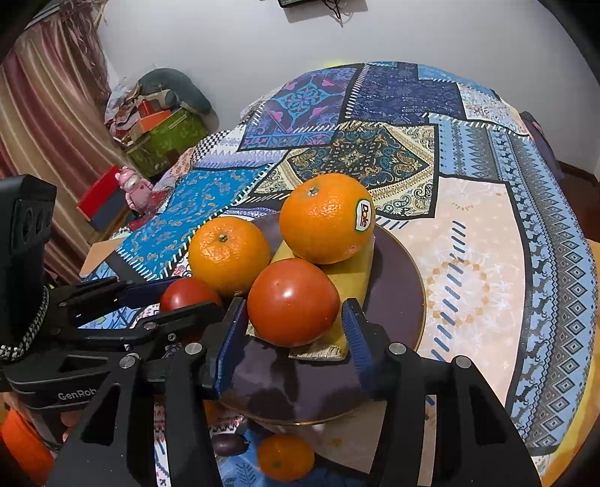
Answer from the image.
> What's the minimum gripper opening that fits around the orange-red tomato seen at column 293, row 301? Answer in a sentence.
From the image, the width of the orange-red tomato seen at column 293, row 301 is estimated at 5 centimetres.
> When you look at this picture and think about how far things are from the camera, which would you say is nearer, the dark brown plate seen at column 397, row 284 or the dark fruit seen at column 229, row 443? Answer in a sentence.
Looking at the dark brown plate seen at column 397, row 284 and the dark fruit seen at column 229, row 443, the camera sits closer to the dark fruit.
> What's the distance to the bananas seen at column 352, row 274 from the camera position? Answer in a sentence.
The camera sees the bananas seen at column 352, row 274 at a depth of 15 centimetres.
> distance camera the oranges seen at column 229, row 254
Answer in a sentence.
In this image, the depth of the oranges seen at column 229, row 254 is roughly 16 centimetres.
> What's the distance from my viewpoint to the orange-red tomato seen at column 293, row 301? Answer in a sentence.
Measured from the camera, the orange-red tomato seen at column 293, row 301 is 10 centimetres away.
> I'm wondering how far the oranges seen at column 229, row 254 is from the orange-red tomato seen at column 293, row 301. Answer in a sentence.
Measured point to point, the orange-red tomato seen at column 293, row 301 and the oranges seen at column 229, row 254 are 8 centimetres apart.
